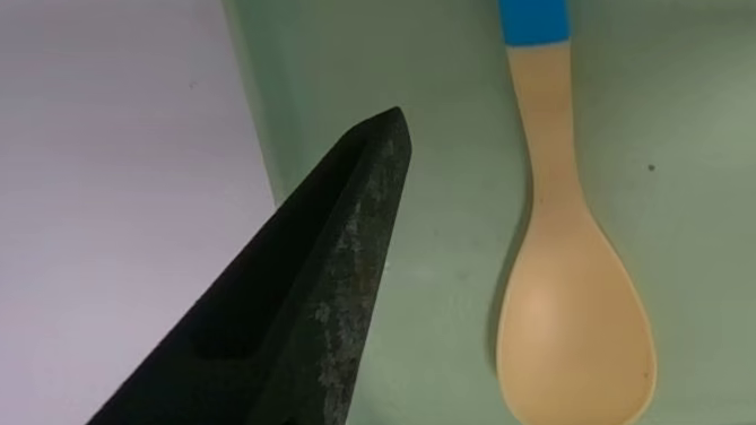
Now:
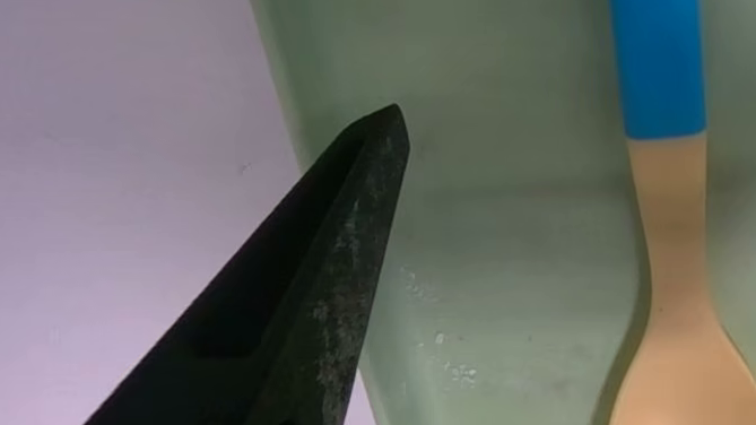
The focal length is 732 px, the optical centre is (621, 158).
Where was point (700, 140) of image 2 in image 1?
[565, 46]
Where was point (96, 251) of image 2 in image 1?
[64, 158]
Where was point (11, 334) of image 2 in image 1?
out of view
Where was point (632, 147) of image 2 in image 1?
[510, 53]
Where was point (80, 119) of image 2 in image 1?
[56, 39]
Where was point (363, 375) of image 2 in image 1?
hidden
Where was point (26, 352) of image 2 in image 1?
out of view
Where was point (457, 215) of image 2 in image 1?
hidden
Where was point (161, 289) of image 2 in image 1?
[119, 192]
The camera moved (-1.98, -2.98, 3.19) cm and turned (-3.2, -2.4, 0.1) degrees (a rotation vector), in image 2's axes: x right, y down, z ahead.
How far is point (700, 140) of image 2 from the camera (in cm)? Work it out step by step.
In image 1: (565, 46)
Lens distortion: small
Corrected for the turn = (565, 46) rotated by (3.2, 2.4, -0.1) degrees = (595, 4)
Parallax in y = 4 − 140 = -136 px
Pixels from centre = 4 − 158 = -154 px
Depth = (focal length × move down − pixels from centre × move ahead) / parallax = (732 × (-2.98) − (-154) × 3.19) / (-136) = (-2181.36 − (-491.26)) / (-136) = -1690.1 / (-136) = 12.4 cm
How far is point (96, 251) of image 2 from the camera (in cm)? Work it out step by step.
In image 1: (64, 158)
Lens distortion: too large to triangulate
Depth by eye ≈ 15.3 cm
